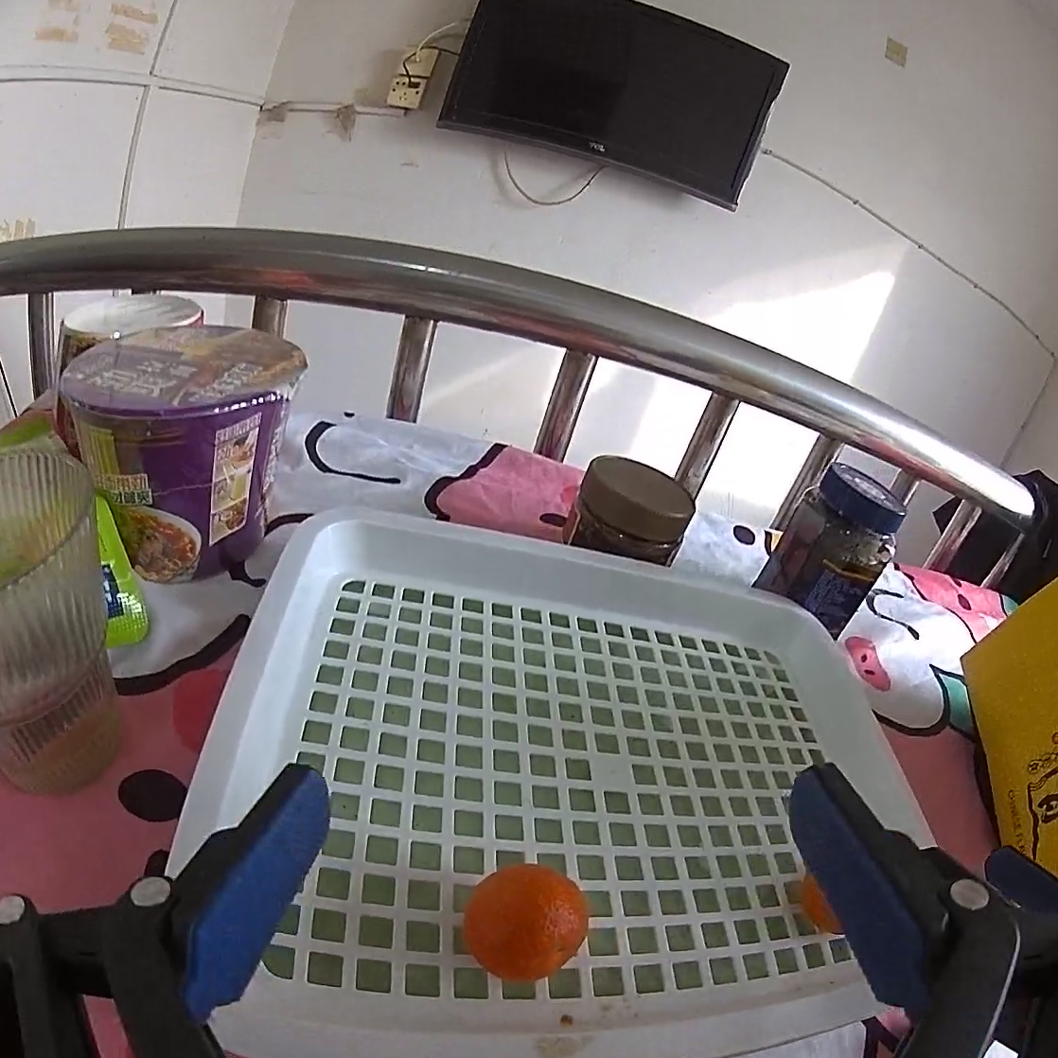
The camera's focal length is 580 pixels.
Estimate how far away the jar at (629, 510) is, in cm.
33.9
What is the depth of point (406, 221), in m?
1.178
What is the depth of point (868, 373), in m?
1.488
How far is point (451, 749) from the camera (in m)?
0.227
